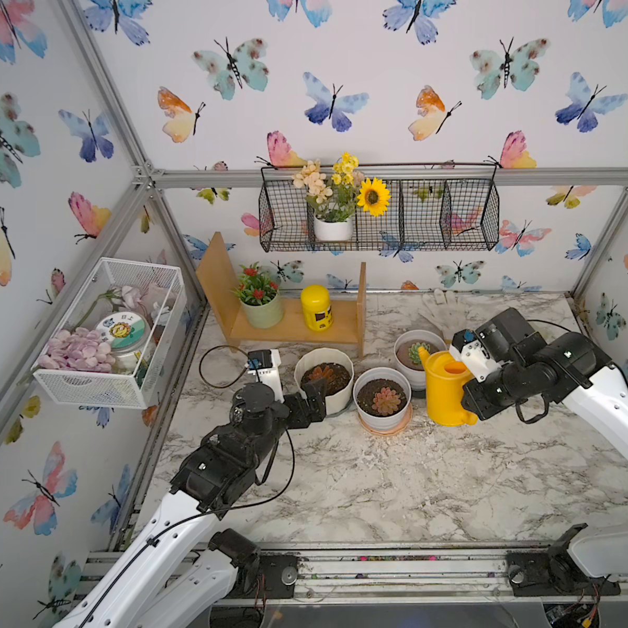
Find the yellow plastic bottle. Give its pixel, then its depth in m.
(316, 304), 0.977 m
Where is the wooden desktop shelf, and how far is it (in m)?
(221, 284), 0.984 m
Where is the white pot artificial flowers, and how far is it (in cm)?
(333, 197), 87.8 cm
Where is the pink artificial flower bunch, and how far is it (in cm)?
(71, 349), 59.5 cm
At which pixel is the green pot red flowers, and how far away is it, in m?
(261, 305), 0.971 m
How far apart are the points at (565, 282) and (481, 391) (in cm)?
77.3
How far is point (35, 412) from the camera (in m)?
0.676
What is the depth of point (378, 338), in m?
1.133
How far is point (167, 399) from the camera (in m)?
1.052
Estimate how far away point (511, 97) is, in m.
0.840
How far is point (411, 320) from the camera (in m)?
1.175
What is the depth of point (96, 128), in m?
0.810
